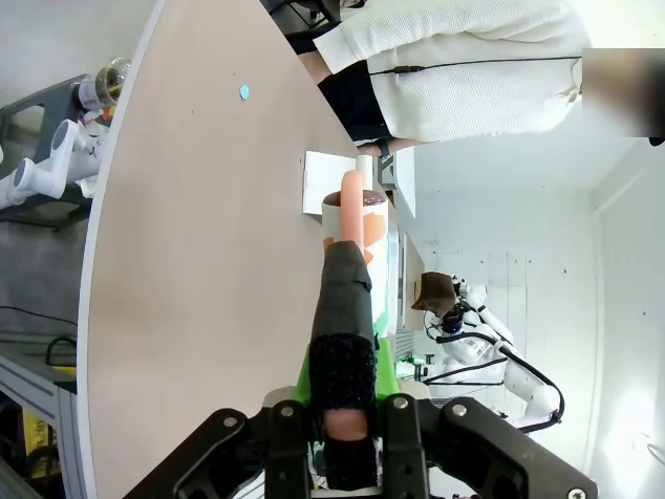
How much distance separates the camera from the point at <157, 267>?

29.0 centimeters.

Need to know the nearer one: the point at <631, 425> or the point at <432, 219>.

The point at <631, 425>.

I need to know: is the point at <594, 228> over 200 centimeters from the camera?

Yes.

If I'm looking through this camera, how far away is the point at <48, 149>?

61.1 centimeters.

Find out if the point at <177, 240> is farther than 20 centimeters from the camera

Yes.

